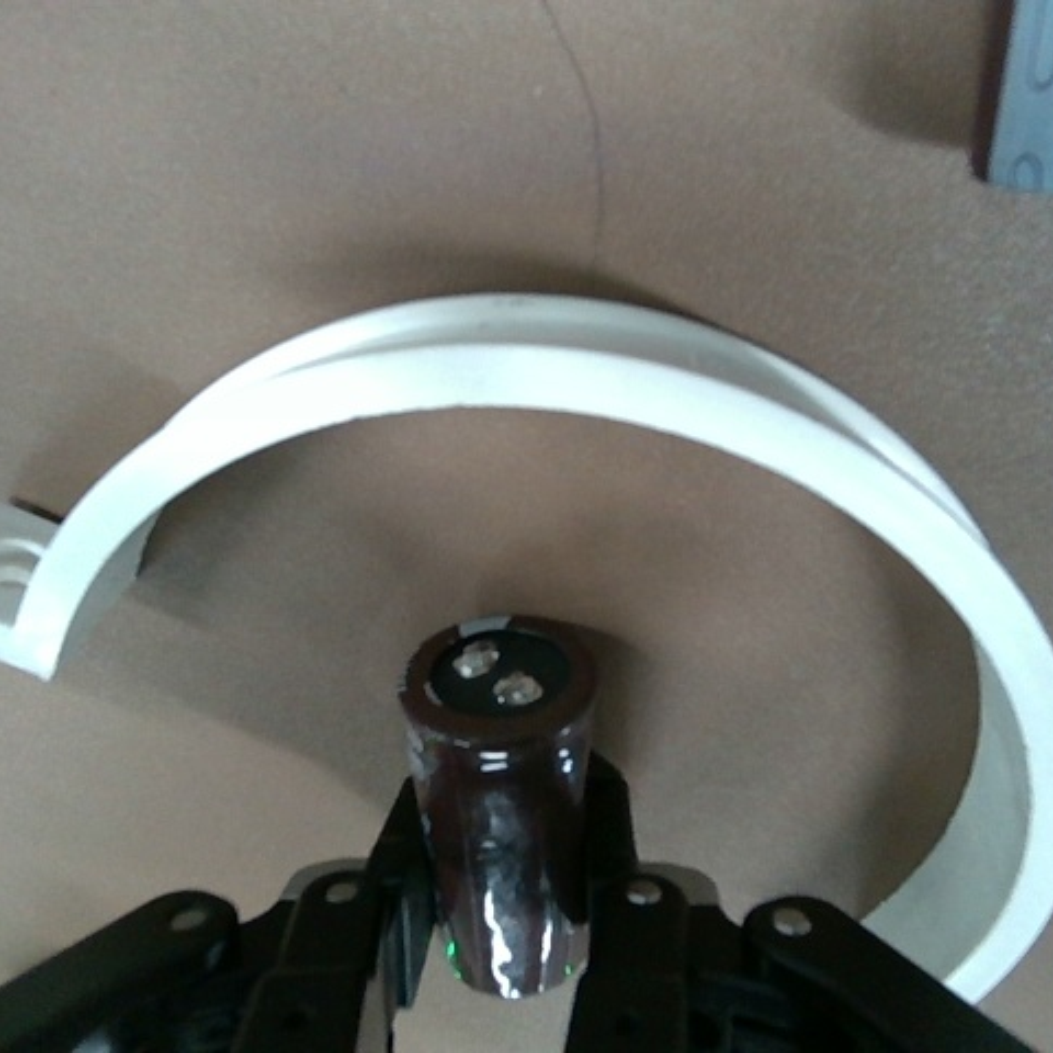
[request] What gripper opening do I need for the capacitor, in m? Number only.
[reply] 0.026
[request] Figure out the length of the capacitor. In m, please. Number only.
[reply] 0.064
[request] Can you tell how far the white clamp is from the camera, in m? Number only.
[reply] 0.093
